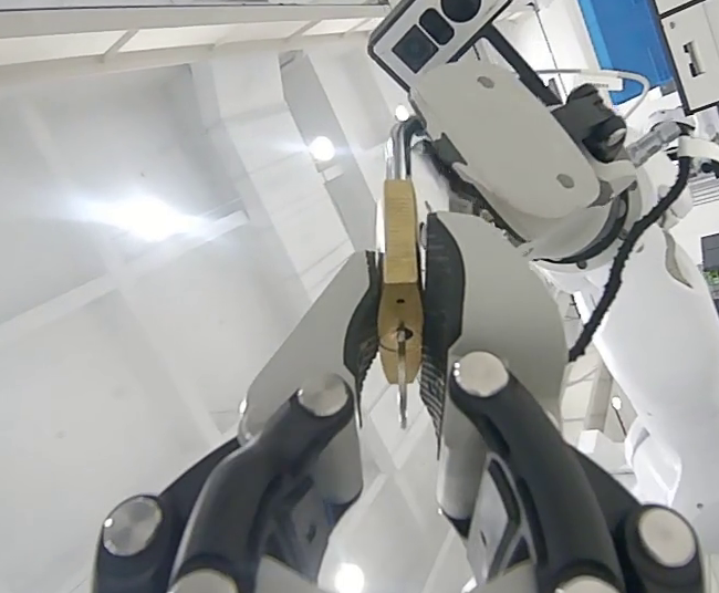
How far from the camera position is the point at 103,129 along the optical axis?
142.82 inches

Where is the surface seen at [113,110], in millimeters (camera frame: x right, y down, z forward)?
(-1762, -1352, 3694)

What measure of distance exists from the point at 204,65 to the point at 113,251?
173.3cm

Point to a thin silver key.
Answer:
[403,391]

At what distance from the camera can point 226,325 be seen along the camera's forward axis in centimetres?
411.2

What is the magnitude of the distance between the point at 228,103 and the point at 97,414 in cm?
255.3

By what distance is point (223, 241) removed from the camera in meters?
4.210

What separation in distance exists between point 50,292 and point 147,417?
1020mm

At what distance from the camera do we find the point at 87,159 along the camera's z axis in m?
3.538

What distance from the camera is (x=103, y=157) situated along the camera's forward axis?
3611mm

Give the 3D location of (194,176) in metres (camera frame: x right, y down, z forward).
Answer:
(-1.281, -0.961, 4.100)

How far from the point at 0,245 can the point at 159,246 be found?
40.02 inches

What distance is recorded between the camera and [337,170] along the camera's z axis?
5.429 metres

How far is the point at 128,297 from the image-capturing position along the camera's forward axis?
3.605m

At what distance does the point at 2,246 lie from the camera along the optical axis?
3101 mm
